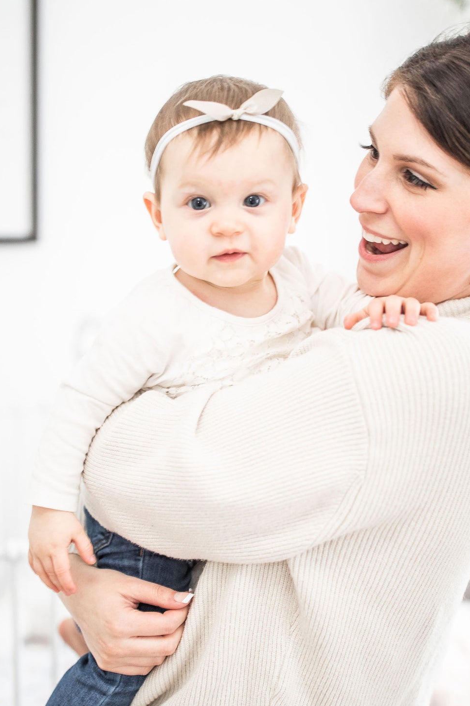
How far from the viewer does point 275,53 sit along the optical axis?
2.84 meters

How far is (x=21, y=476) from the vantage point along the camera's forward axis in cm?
263

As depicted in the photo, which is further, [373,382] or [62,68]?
[62,68]

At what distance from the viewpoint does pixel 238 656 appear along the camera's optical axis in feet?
2.59

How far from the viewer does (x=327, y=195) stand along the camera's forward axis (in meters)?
3.02

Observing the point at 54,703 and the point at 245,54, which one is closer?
the point at 54,703

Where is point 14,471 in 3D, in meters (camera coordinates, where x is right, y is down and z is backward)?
(-0.69, 0.37, -2.69)

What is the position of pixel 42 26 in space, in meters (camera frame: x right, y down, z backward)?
(-0.57, -0.96, -2.57)

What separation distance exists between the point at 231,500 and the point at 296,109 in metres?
2.39

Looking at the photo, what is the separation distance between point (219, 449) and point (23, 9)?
7.10 feet

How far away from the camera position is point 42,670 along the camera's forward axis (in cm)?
215

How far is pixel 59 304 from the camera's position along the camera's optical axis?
2732mm

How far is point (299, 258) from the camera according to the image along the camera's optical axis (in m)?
1.11

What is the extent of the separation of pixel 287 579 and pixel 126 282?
83.8 inches

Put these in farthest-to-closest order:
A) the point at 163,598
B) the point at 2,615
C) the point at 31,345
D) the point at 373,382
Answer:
the point at 31,345 → the point at 2,615 → the point at 163,598 → the point at 373,382

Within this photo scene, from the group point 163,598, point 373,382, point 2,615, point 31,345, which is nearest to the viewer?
point 373,382

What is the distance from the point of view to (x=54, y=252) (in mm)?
2698

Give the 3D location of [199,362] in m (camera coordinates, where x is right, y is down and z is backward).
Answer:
(-0.04, 0.01, -0.91)

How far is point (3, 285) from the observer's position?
265cm

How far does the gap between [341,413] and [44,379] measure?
2.16 meters

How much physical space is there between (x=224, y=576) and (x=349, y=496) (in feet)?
0.55

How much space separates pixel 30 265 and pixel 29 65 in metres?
0.58

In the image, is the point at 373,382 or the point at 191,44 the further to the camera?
the point at 191,44
